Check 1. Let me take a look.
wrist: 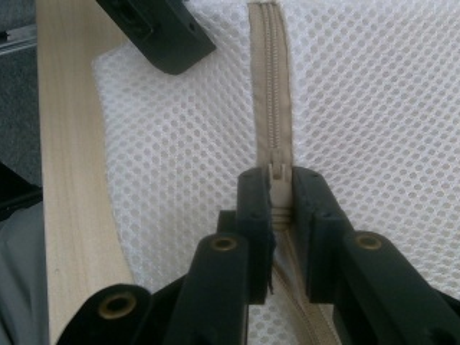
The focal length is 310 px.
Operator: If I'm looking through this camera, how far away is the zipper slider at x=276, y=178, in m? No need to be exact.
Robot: Around 0.10 m.
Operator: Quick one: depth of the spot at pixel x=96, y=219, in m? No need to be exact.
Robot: About 0.14 m from the camera.
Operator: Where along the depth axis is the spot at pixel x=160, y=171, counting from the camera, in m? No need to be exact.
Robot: About 0.11 m from the camera.
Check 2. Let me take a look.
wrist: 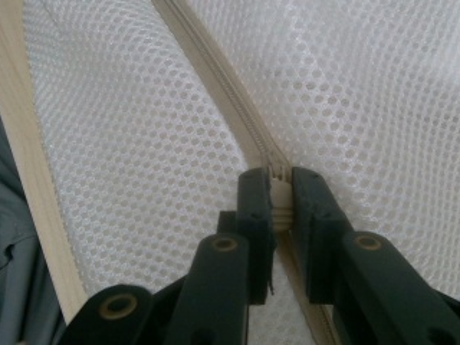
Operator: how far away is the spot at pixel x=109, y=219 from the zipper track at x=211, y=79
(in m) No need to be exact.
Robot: Around 0.07 m.
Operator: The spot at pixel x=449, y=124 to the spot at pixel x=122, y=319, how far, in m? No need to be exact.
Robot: Looks like 0.15 m.
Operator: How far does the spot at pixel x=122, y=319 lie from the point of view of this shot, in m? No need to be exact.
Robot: 0.05 m from the camera.
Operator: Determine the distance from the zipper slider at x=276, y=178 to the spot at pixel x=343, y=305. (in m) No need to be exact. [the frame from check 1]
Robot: Best guess: 0.04 m.
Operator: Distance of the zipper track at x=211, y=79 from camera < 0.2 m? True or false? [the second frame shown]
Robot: true
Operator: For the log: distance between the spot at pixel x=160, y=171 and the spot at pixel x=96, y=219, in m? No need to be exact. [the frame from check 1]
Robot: It's about 0.05 m.
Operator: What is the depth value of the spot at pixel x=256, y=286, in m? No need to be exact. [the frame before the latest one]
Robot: 0.07 m or so.
